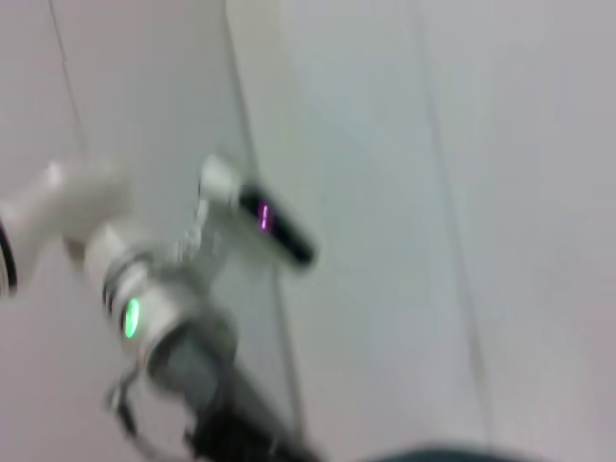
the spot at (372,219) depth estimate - 82.0 cm
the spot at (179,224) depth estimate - 127.2 cm
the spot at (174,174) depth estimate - 126.6 cm
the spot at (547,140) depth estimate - 49.1 cm
